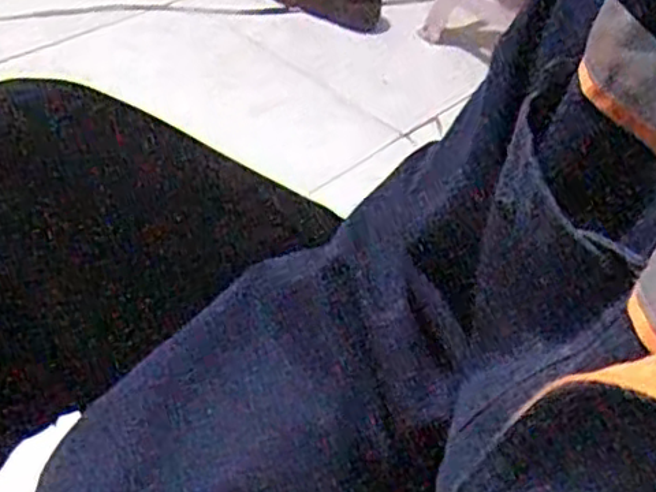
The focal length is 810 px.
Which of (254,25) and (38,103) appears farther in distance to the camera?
(254,25)

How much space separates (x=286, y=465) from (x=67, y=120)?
207 mm

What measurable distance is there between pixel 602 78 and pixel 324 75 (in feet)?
3.762

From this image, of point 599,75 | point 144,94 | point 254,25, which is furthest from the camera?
point 254,25

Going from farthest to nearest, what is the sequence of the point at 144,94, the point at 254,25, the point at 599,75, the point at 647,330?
the point at 254,25, the point at 144,94, the point at 599,75, the point at 647,330

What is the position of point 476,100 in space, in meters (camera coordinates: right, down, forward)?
(0.062, -0.061, 0.339)

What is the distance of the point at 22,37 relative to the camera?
1287mm

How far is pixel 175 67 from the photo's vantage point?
1.320 m

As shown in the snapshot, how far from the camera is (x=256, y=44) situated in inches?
54.53

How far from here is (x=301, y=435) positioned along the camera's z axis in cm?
34.1

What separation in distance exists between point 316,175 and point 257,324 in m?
0.974

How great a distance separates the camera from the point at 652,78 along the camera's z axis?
232 mm

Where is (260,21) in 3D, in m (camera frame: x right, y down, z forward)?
(-0.119, -0.396, 1.433)

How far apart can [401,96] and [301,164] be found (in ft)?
0.696

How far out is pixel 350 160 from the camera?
1.343 metres

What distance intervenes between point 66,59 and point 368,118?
497 mm

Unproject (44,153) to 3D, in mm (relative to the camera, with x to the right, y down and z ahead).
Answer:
(-148, -48, 426)

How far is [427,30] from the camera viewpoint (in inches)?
55.64

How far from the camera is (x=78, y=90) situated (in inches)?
15.85

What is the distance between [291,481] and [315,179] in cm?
100.8

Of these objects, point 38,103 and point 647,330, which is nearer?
point 647,330

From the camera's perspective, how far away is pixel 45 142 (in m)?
0.421

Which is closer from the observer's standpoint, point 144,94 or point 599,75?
point 599,75
